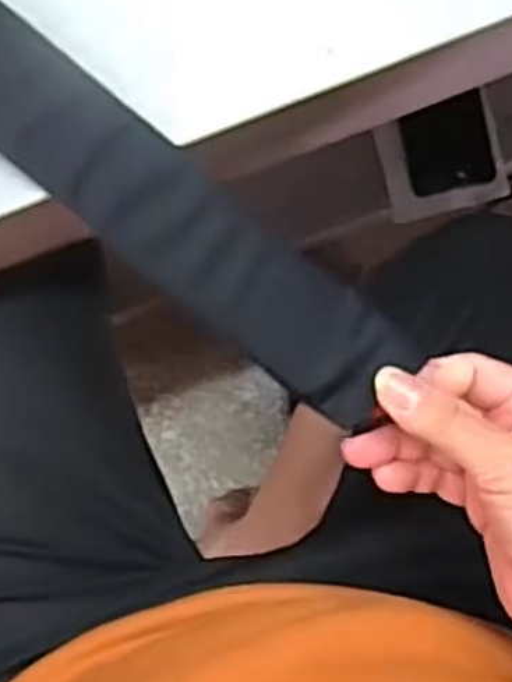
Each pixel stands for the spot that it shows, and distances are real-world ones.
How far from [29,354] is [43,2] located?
18.3cm

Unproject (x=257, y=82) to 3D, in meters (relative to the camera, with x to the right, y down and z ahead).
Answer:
(0.000, -0.108, 0.405)

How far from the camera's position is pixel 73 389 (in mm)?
510

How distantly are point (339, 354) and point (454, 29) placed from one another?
0.144 metres

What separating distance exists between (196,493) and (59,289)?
0.657 metres

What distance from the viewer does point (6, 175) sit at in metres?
0.397

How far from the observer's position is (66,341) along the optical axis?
1.658ft

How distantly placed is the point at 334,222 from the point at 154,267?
1.809 feet

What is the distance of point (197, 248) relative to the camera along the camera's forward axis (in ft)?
1.321

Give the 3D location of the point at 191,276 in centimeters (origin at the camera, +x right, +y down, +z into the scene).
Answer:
(-2.7, -2.7, 40.5)

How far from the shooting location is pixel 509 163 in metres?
0.939

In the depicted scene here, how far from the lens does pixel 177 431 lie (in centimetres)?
112.2

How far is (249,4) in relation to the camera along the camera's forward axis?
40.7 centimetres

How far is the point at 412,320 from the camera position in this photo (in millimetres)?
650

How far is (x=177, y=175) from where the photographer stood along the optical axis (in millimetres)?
396

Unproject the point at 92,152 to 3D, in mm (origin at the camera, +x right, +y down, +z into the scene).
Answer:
(-67, -77, 392)
